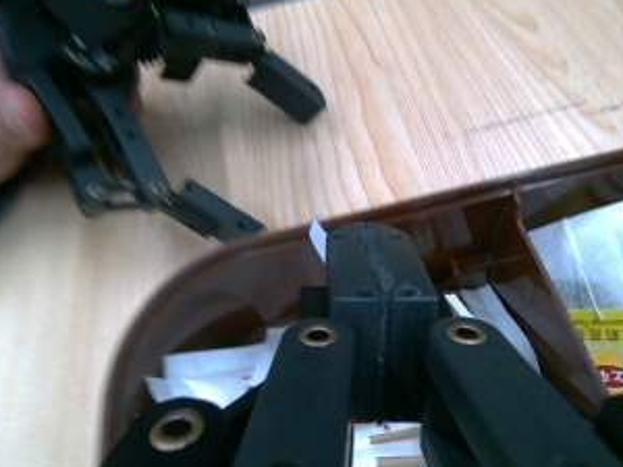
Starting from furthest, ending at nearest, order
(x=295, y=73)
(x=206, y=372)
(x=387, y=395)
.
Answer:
1. (x=295, y=73)
2. (x=206, y=372)
3. (x=387, y=395)

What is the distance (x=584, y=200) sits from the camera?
0.141m

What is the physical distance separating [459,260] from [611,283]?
0.048 meters

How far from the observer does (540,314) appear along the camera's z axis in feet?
0.444

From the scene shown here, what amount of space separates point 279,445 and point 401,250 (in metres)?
0.056

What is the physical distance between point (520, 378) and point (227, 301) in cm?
10.7

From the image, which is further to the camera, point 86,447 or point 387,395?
point 86,447

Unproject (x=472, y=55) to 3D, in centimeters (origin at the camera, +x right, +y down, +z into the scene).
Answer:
(9.2, -10.2, 25.4)

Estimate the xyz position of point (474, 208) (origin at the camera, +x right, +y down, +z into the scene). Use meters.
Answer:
(0.050, -0.008, 0.138)

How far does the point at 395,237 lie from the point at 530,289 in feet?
0.193

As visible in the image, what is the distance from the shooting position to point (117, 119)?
0.171 meters

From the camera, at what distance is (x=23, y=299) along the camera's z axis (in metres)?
0.218

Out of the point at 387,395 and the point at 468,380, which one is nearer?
the point at 468,380

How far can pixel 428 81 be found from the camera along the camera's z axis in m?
0.248

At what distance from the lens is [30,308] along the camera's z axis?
21.4 centimetres

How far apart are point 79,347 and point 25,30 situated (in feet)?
0.420

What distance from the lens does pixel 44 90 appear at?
0.538 ft

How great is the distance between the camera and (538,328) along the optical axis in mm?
138

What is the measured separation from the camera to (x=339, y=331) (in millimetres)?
73

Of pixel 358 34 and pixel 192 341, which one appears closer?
pixel 192 341

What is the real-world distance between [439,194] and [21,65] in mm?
151

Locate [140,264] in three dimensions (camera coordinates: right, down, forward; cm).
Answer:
(-8.1, 1.5, 21.7)

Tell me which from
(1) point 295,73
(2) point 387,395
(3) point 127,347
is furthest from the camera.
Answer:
(1) point 295,73
